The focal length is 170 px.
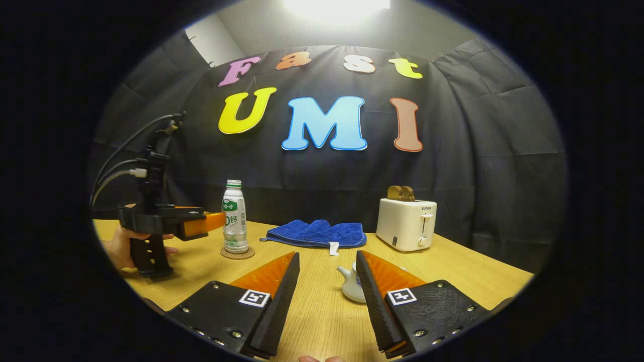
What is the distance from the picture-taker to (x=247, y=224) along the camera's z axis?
0.631m

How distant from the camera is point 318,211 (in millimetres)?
666

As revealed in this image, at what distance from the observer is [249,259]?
0.315m

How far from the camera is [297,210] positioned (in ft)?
2.219

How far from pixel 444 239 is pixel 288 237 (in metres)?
0.546

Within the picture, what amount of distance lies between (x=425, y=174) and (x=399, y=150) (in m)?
0.173

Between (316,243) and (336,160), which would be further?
(336,160)

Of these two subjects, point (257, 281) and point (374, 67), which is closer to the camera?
point (257, 281)

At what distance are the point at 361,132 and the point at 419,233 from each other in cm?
51.2

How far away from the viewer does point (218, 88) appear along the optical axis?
746 millimetres

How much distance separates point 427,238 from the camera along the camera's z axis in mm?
364

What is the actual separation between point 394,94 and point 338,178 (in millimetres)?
609

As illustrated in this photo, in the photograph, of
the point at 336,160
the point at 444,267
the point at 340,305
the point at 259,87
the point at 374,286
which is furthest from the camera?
the point at 259,87

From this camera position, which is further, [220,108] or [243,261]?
[220,108]

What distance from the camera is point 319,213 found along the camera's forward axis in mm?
666

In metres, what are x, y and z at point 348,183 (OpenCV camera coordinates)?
(0.105, -0.006, 0.652)

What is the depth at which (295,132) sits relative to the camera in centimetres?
67.4

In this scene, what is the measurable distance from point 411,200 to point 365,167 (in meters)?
0.261

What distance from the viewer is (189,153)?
67.8cm

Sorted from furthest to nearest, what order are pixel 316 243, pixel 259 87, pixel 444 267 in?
pixel 259 87, pixel 316 243, pixel 444 267

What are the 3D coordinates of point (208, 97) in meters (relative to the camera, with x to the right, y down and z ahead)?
(-0.799, -0.690, 0.739)

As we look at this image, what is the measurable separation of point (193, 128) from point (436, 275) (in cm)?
131.3

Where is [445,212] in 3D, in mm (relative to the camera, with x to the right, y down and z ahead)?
(541, 140, 552)
